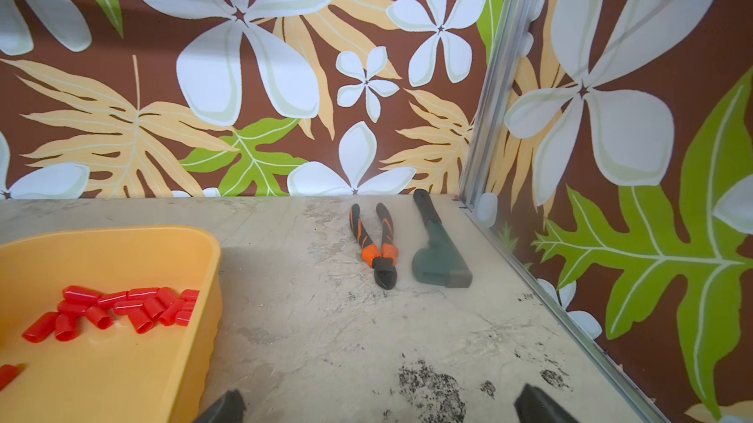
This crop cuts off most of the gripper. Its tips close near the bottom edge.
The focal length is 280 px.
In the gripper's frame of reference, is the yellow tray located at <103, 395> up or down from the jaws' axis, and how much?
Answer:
0.081 m down
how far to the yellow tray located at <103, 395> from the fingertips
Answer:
about 0.213 m
